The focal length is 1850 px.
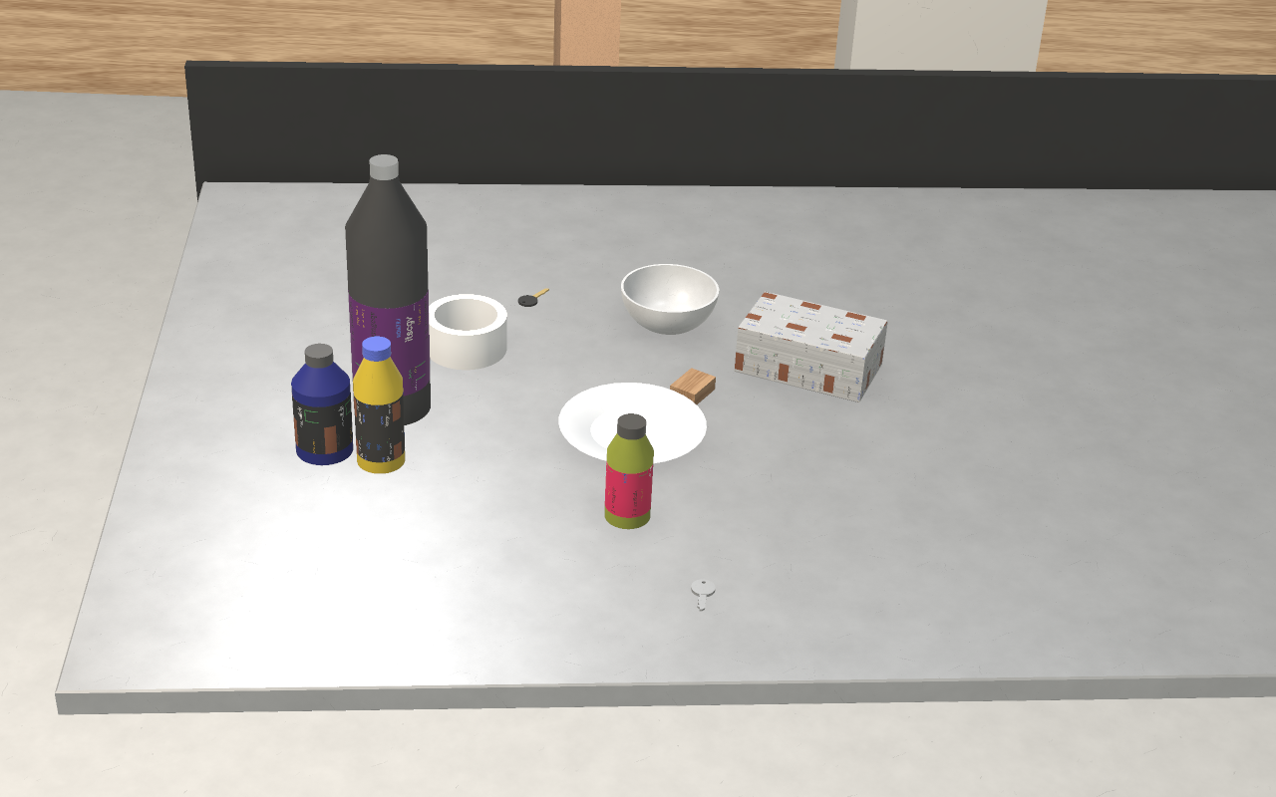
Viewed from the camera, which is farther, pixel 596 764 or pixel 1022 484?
pixel 596 764

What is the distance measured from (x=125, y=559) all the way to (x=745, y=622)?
63.0 centimetres

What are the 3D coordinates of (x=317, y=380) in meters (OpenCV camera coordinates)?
(-0.343, -0.020, 1.974)

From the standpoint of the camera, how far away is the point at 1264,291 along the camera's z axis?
244.7cm

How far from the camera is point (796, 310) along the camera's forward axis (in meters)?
2.225

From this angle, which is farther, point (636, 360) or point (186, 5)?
point (186, 5)

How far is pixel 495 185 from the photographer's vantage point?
8.574 ft

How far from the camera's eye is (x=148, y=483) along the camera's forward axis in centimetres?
197.9

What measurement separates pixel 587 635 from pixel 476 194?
3.144ft

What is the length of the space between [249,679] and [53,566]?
1.488m

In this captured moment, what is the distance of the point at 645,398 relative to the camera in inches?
84.36

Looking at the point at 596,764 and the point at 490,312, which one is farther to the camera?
the point at 596,764

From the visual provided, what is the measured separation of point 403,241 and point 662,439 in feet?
1.212

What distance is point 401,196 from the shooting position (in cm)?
196.9

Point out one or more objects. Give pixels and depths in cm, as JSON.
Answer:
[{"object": "bottle", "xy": [629, 474], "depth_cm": 190.9}]

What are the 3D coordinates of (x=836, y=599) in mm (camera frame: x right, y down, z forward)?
(201, 203, 1863)

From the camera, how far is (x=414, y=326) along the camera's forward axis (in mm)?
2033

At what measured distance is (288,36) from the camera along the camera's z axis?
4603mm
